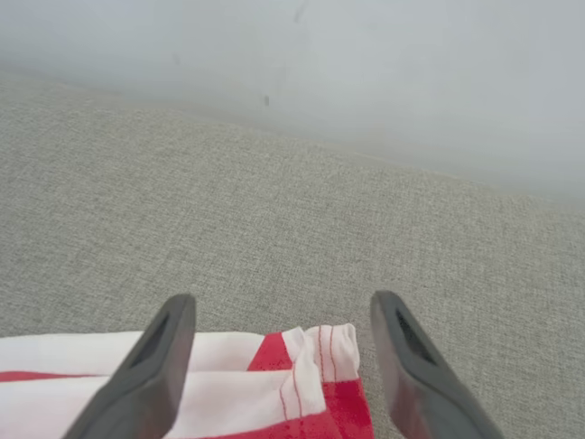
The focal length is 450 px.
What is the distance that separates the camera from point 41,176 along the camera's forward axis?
23.7cm

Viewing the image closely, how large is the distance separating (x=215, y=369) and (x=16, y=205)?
138 mm

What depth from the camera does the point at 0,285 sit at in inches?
7.45

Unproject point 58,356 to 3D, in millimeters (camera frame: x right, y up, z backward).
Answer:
(-90, -52, -164)

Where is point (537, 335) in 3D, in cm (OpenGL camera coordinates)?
(10.8, -5.0, -18.5)

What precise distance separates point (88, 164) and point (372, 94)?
24.9 cm

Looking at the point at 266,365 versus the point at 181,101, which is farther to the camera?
the point at 181,101

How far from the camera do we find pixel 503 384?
167mm

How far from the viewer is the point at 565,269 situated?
21.3cm

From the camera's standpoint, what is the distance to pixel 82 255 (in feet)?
0.666

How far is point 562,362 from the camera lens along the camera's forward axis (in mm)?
176

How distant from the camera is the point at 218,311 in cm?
18.6

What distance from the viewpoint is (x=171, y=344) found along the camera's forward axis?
91 mm

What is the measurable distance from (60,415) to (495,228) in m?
0.216

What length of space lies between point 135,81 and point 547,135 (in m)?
0.387

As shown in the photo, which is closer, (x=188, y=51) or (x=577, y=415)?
(x=577, y=415)

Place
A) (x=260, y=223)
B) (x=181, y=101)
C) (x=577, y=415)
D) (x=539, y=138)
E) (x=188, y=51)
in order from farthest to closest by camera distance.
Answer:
(x=181, y=101) > (x=188, y=51) > (x=539, y=138) > (x=260, y=223) > (x=577, y=415)

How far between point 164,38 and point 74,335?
32.6cm

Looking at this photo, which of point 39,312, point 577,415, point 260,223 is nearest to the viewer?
point 577,415

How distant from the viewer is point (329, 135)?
0.444 metres

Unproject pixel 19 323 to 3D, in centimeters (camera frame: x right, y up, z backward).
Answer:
(-11.3, -4.3, -17.7)

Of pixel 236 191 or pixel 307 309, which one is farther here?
pixel 236 191

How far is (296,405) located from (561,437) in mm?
105
